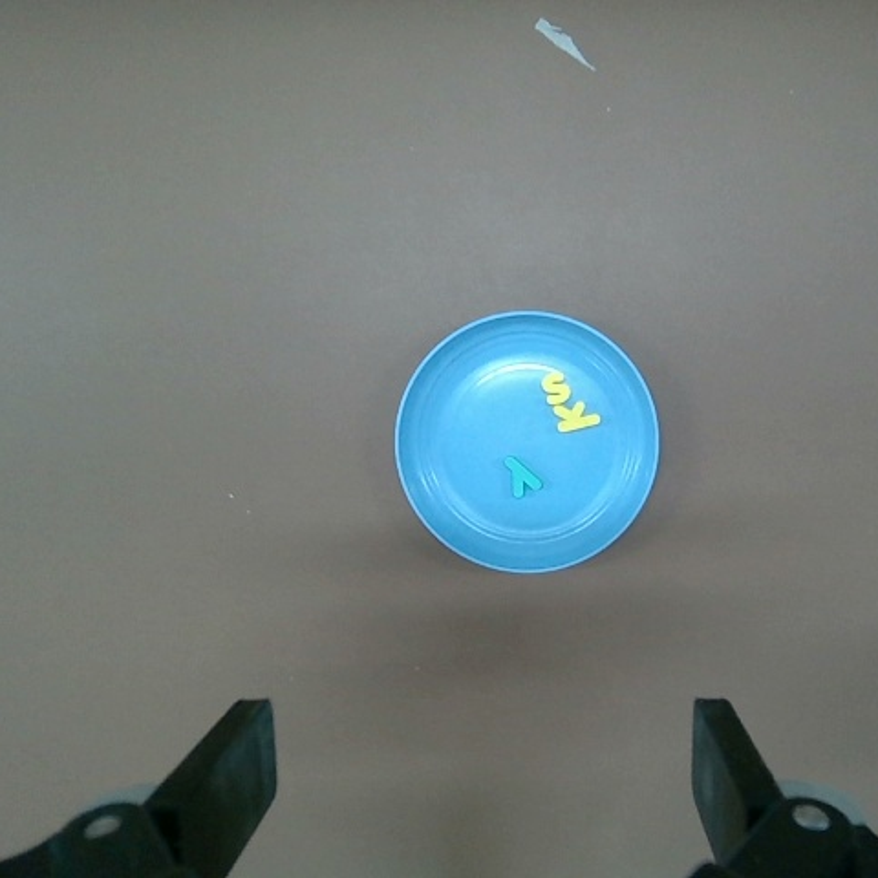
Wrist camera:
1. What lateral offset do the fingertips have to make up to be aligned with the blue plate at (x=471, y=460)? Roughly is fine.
4 centimeters left.
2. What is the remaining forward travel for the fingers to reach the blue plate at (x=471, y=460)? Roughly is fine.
Around 38 centimeters.
